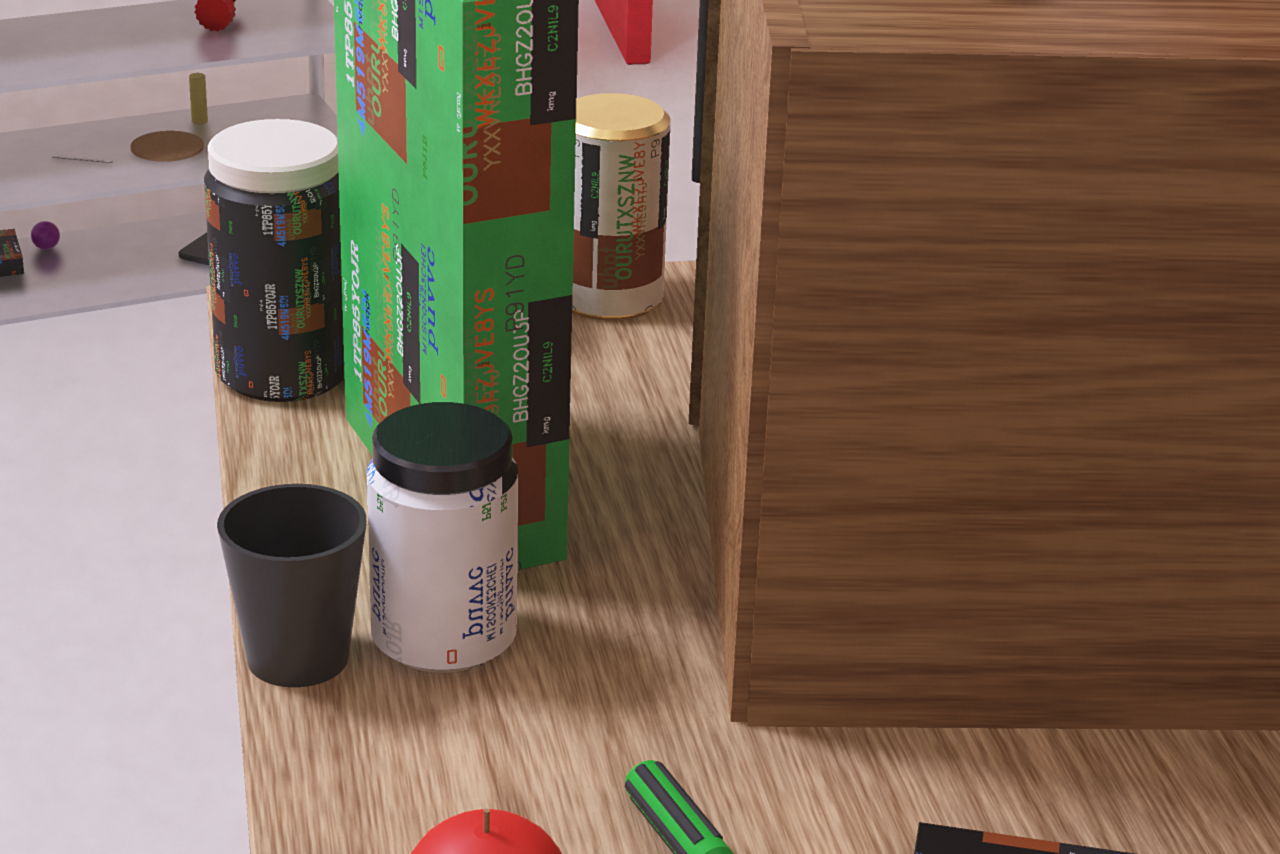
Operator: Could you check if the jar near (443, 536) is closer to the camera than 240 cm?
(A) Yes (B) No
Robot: A
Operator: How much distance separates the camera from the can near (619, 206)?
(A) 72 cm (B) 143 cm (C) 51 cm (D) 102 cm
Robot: B
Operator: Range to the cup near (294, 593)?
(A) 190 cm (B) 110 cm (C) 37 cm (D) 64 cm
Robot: B
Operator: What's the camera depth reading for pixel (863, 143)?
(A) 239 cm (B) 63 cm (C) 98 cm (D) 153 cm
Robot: C
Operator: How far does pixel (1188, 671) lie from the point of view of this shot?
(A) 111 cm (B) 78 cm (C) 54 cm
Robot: A
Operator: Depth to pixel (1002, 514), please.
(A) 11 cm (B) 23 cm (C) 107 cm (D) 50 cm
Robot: C
